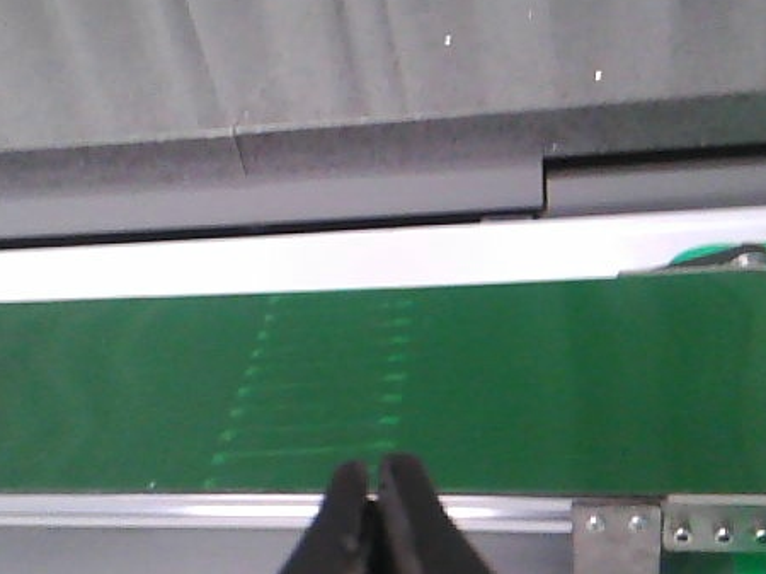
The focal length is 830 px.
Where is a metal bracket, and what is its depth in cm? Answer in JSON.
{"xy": [615, 535], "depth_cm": 31.8}
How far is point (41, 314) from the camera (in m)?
0.474
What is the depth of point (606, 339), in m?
0.387
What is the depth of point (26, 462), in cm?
37.8
